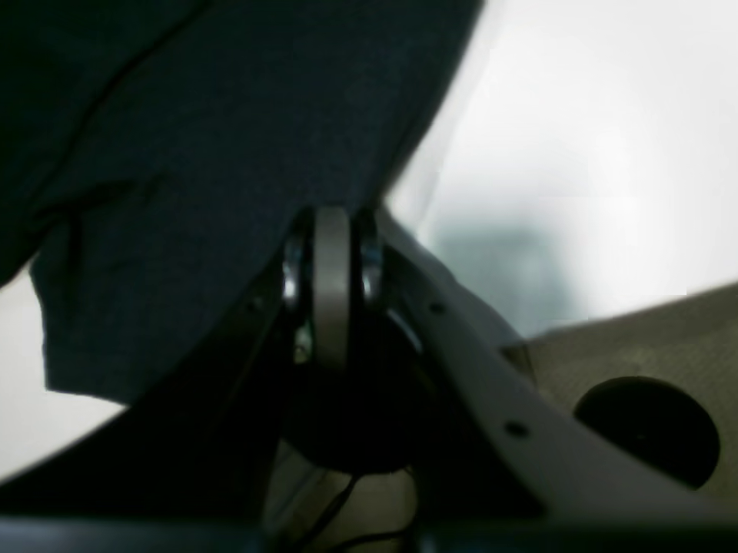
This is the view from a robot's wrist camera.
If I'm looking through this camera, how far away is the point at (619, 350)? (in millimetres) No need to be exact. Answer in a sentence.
Relative to the camera, the point at (619, 350) sits at a depth of 776 millimeters.
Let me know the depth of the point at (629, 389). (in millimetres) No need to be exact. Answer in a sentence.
The point at (629, 389) has a depth from the camera of 767 millimeters.
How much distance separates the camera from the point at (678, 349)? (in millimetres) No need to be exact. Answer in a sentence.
The point at (678, 349) has a depth from the camera of 749 millimeters.
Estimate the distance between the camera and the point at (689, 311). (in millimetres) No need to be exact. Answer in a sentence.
The estimated depth of the point at (689, 311) from the camera is 737 millimeters.
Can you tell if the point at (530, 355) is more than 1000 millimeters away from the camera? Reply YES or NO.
NO
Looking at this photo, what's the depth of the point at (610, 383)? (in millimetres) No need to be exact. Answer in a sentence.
The distance between the lens and the point at (610, 383) is 775 millimeters.
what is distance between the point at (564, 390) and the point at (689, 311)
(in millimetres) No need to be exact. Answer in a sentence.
Between the point at (564, 390) and the point at (689, 311), the distance is 243 millimeters.
